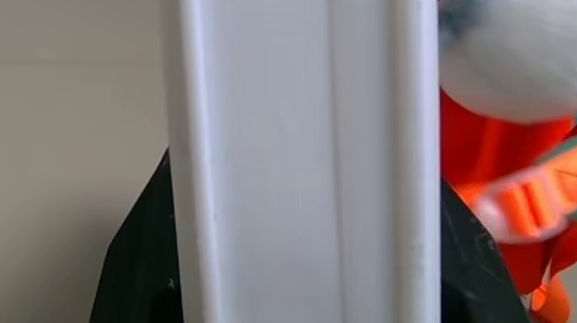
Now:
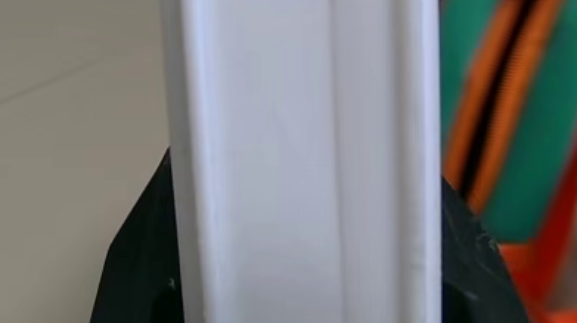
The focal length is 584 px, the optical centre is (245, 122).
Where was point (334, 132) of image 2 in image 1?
moved
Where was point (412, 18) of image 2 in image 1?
moved
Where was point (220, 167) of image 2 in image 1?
moved
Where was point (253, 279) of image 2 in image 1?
moved
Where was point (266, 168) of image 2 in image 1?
moved
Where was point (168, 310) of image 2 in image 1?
on the gripper
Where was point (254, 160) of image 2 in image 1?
moved
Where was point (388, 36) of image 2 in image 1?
moved
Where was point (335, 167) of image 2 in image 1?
moved
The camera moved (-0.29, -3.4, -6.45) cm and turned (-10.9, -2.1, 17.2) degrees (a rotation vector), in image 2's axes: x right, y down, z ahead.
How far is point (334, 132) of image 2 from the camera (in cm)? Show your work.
In image 1: it moved, so can't triangulate
Depth: about 6.5 cm
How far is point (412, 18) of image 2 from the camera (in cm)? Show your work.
In image 1: it moved, so can't triangulate
Depth: about 6.4 cm
